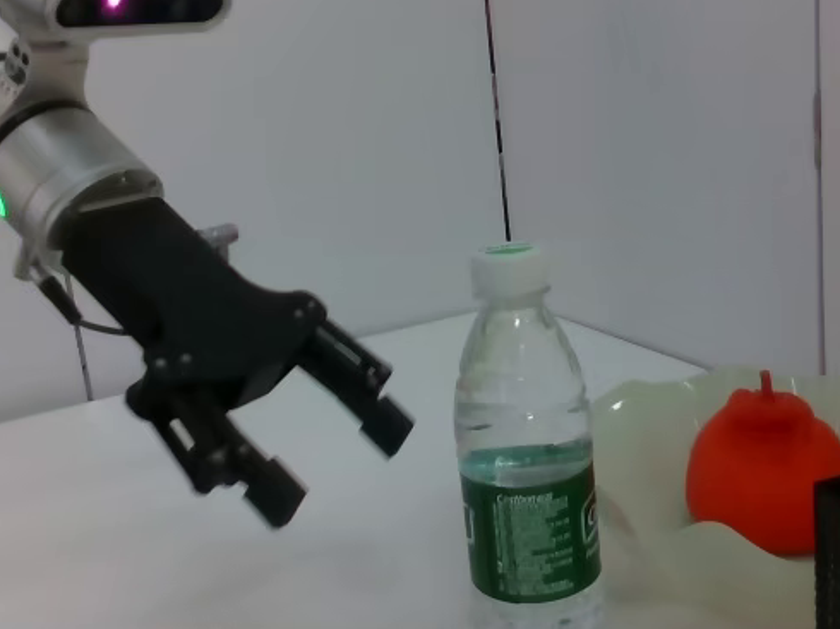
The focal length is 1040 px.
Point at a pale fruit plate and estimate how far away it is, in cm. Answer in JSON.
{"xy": [666, 556], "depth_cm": 46.4}
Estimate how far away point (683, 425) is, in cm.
59.6
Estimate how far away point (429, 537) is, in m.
0.575
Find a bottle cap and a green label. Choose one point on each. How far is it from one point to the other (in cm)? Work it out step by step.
Bottle cap: pixel (510, 269), depth ≈ 42.4 cm
Green label: pixel (532, 539), depth ≈ 43.4 cm
Offset across the image ≈ 11.3 cm
Depth offset = 43.4 − 42.4 = 1.0 cm
Total distance = √(offset across the image² + depth offset²) = √(11.3² + 1.0²) = 11.3 cm
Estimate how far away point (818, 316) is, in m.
0.683
